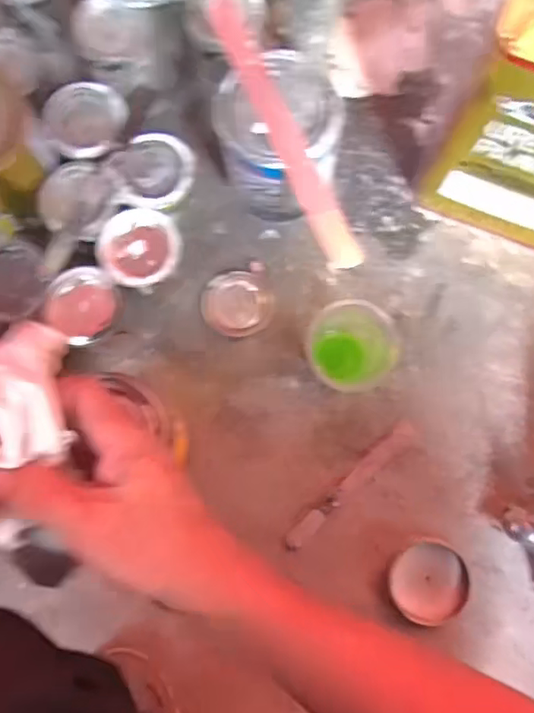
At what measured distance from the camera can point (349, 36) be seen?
0.686 metres

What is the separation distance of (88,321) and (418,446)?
1.109 ft

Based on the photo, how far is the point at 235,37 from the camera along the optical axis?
529 mm

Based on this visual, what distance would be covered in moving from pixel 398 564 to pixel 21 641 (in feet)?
1.182

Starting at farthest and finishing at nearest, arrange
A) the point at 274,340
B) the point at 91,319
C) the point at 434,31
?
the point at 434,31 → the point at 274,340 → the point at 91,319

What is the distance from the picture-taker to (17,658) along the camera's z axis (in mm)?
320

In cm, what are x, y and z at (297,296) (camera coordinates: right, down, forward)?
(3.1, -6.1, 62.2)

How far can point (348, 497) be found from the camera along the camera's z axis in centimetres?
58.5

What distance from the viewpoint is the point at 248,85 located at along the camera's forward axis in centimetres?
52.1

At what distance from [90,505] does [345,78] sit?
0.568 meters

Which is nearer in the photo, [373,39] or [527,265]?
[527,265]

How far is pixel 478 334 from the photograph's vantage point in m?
0.618

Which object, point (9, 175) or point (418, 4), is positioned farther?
point (418, 4)

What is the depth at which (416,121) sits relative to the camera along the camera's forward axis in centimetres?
66.5

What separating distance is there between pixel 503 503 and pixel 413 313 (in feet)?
0.680

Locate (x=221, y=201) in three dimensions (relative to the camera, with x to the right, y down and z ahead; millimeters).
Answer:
(-48, -164, 645)

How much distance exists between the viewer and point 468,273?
62.3 cm

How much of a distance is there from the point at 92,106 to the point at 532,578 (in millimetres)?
623

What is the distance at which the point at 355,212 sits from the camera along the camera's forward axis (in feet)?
2.108

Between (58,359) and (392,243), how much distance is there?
407mm

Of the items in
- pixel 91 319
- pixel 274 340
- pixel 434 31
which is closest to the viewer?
pixel 91 319

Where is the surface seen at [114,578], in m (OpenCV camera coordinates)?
(-0.072, 0.105, 0.286)

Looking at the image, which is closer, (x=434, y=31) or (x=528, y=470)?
(x=528, y=470)
